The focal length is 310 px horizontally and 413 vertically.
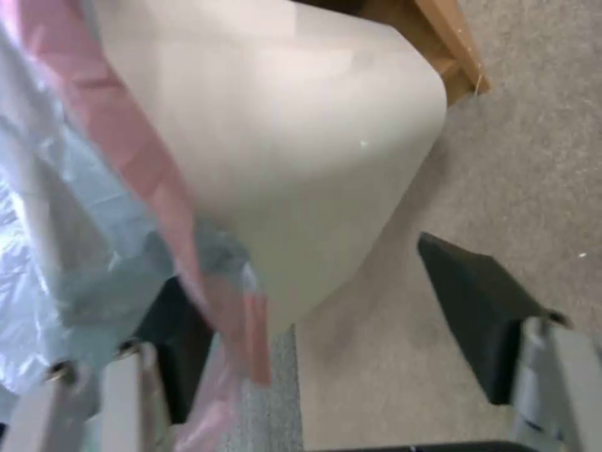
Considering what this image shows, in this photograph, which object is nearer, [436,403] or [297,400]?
[436,403]

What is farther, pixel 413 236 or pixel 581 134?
pixel 413 236

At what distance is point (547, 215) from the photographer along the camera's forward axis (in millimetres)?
327

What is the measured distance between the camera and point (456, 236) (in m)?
0.400

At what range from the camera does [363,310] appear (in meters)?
0.491

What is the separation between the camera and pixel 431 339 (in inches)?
15.66

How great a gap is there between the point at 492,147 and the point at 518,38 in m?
0.109

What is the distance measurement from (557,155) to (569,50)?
0.093 metres

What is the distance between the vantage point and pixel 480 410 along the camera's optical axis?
341 mm

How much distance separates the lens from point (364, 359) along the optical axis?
1.543ft

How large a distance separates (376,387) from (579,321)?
0.809ft

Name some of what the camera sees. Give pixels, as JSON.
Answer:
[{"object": "pink band", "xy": [144, 164]}, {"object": "trash can", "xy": [301, 156]}]

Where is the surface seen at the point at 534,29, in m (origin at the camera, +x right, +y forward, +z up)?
(0.288, 0.371, 0.180)

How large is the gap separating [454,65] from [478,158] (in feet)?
0.311

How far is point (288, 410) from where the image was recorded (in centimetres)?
57.6

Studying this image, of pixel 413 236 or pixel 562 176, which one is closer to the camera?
pixel 562 176

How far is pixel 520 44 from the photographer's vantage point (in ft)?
1.251

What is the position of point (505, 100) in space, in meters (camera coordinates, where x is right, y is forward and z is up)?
(0.259, 0.382, 0.119)
